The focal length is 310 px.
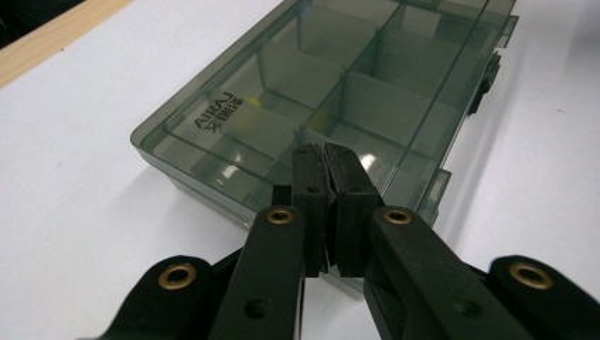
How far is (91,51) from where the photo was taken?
267mm

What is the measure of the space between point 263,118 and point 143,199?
0.091 meters

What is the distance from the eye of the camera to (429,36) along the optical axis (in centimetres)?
22.8

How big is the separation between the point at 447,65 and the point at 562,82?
0.336 feet

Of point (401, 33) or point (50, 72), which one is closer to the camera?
point (401, 33)

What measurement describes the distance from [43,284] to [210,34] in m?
0.218

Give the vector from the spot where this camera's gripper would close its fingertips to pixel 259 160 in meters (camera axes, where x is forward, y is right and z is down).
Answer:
(0.031, -0.029, -0.006)

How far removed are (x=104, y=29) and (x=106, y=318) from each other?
26.1 centimetres

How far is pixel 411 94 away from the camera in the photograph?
16.0 centimetres

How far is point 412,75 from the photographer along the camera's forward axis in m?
0.208

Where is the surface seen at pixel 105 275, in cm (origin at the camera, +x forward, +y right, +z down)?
(16.0, -10.2, 5.5)

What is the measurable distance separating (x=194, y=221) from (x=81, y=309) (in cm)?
6.7

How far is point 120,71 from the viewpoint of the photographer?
250 millimetres

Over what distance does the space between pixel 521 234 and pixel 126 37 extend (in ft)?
1.096

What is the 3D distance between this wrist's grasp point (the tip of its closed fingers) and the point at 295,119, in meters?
0.106

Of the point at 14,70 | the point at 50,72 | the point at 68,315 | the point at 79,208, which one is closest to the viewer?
the point at 68,315

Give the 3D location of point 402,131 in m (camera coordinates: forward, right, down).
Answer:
(0.184, 0.061, -0.023)

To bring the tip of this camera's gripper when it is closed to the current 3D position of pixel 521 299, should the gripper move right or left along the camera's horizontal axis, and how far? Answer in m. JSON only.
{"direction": "right", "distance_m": 0.029}

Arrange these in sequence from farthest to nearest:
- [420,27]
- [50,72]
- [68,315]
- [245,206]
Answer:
[50,72] > [420,27] > [68,315] > [245,206]

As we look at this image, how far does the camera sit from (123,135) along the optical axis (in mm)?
212

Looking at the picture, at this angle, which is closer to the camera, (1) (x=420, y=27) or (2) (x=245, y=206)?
(2) (x=245, y=206)

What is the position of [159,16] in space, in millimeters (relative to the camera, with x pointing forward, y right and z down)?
(291, -134, -147)

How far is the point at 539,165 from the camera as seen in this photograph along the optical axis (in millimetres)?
183

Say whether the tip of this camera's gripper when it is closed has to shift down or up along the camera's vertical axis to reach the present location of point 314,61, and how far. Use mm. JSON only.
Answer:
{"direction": "up", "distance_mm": 66}

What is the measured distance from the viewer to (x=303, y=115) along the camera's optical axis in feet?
0.696

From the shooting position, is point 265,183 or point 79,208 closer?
point 265,183

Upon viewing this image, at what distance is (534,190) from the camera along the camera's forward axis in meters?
0.174
